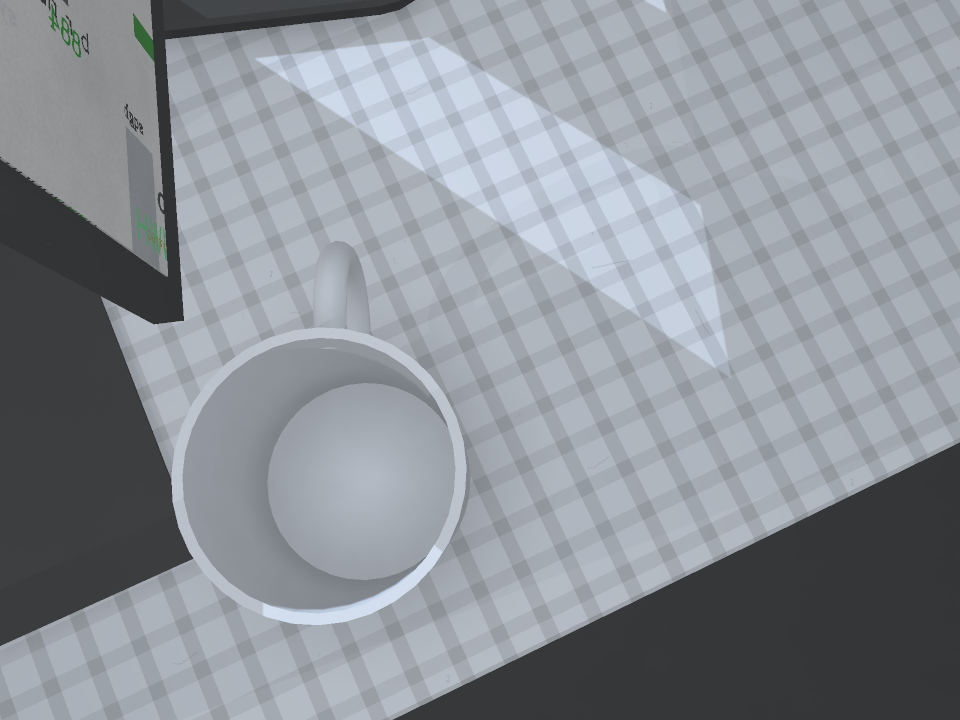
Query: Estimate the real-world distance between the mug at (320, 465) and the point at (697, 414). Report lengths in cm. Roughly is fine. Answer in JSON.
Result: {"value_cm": 15}
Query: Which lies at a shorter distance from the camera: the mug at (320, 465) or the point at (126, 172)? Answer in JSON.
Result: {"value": "point at (126, 172)"}
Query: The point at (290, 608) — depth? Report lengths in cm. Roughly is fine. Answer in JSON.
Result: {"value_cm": 22}
